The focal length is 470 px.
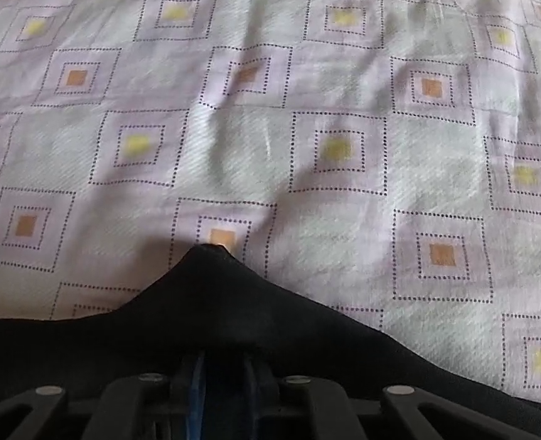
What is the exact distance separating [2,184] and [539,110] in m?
0.261

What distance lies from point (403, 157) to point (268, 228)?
0.213 ft

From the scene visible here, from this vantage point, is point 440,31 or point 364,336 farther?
point 440,31

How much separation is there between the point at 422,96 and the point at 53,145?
171 mm

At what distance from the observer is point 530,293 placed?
0.543 ft

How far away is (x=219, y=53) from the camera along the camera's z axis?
21.5 centimetres

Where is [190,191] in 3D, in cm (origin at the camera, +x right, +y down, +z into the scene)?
(-3.2, -1.1, 18.6)

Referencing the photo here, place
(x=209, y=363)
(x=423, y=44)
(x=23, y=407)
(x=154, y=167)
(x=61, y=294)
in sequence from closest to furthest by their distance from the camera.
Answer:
1. (x=23, y=407)
2. (x=209, y=363)
3. (x=61, y=294)
4. (x=154, y=167)
5. (x=423, y=44)

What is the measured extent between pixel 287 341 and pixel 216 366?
22 mm

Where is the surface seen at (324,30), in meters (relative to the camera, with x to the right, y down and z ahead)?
(0.028, -0.095, 0.220)

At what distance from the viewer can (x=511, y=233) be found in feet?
0.580

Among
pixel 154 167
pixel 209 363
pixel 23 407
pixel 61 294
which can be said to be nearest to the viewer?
pixel 23 407

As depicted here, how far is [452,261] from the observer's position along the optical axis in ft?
0.563

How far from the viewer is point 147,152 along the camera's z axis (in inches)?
7.63

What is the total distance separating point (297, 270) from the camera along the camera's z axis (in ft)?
0.562

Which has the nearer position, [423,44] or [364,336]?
[364,336]

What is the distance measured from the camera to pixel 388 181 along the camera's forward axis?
0.186 metres

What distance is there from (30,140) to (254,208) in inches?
4.45

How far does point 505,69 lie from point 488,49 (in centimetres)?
1.4

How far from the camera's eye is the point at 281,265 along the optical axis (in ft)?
0.566

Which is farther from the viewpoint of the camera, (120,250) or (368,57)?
(368,57)

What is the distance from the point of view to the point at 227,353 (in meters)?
0.133

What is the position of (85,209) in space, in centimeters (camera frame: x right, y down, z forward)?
(-7.7, -0.5, 18.4)
